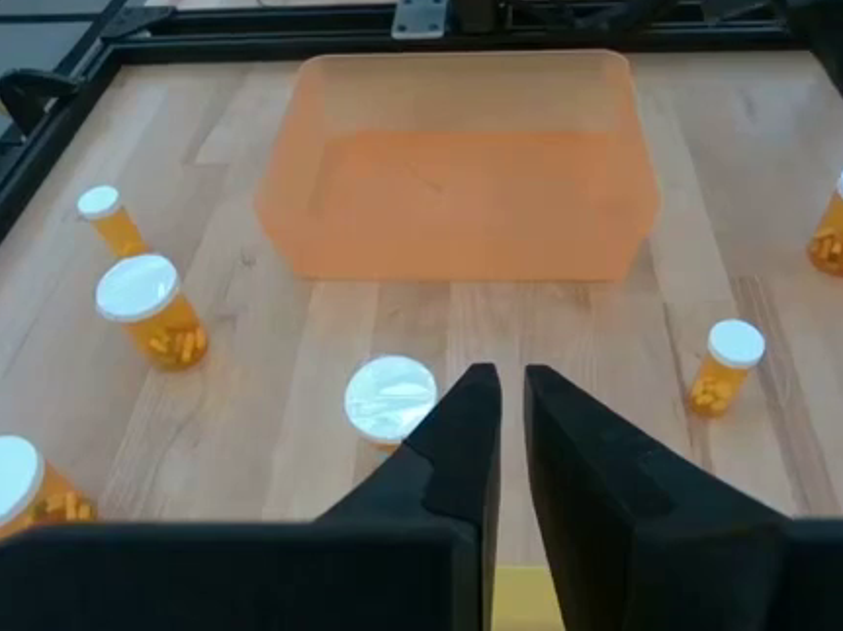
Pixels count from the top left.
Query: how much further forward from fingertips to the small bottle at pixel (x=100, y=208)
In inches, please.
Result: around 12.0 inches
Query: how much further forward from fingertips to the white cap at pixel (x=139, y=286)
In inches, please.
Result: around 9.4 inches
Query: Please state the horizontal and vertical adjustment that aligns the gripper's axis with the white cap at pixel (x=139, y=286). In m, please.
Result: 0.189 meters left, 0.066 meters down
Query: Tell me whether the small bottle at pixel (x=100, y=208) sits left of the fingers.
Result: yes
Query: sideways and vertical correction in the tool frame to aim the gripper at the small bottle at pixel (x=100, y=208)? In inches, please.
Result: 9.5 inches left, 1.4 inches down
